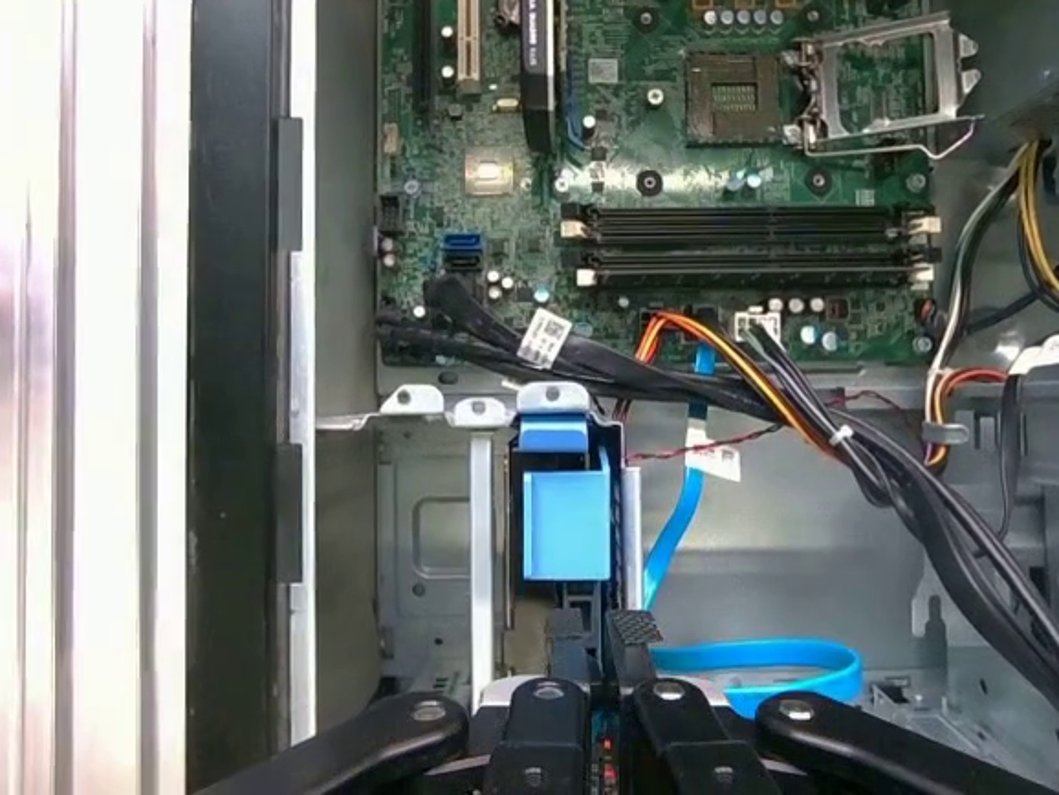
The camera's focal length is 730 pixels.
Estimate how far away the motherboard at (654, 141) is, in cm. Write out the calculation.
Physical size ≈ 22.4 cm
Edge pixels: (382, 141), (902, 141)
Apparent size = 902 − 382 = 520 px
Depth = focal length × physical size ÷ apparent size = 730 × 22.4 ÷ 520 = 31.4 cm
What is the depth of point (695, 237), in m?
0.311
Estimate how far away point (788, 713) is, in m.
0.108
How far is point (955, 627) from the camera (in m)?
0.270
